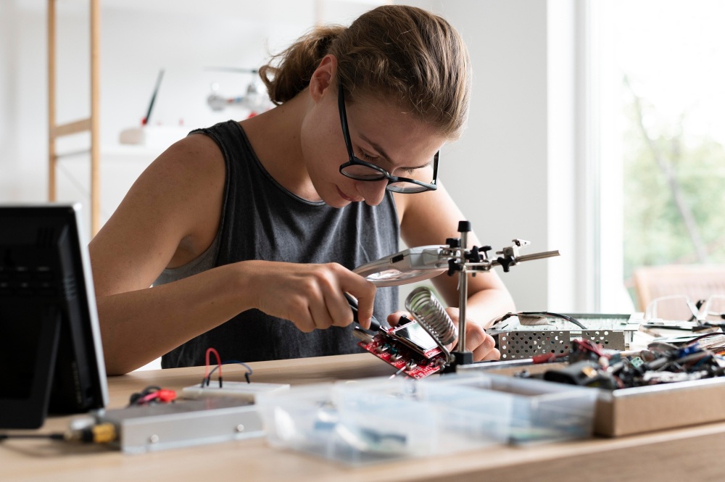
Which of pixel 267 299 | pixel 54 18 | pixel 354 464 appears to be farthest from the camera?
pixel 54 18

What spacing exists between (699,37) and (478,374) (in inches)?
88.6

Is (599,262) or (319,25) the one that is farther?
(599,262)

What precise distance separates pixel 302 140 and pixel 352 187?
0.49 feet

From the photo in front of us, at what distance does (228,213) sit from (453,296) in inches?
23.0

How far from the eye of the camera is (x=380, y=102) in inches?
47.3

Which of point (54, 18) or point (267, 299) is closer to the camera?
point (267, 299)

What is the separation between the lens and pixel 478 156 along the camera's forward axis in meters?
3.02

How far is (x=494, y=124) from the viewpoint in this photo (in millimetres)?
2926

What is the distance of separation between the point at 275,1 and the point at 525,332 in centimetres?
203

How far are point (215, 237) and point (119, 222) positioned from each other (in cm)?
25

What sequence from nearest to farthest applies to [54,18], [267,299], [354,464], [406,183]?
[354,464] → [267,299] → [406,183] → [54,18]

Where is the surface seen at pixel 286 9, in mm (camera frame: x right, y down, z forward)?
(-288, -880, 2869)

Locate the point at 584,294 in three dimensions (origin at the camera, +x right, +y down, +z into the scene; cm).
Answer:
(83, 20, 280)

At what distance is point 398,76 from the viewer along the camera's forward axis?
1.19 m

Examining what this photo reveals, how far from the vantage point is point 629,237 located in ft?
9.34

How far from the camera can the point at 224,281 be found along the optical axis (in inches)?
40.4

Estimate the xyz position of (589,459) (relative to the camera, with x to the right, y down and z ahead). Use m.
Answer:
(0.19, 0.19, 0.65)

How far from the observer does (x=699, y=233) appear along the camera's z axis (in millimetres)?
2689

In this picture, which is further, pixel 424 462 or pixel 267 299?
pixel 267 299

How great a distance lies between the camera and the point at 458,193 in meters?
3.14

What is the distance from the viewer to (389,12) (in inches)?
50.1

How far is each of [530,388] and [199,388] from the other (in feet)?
1.28
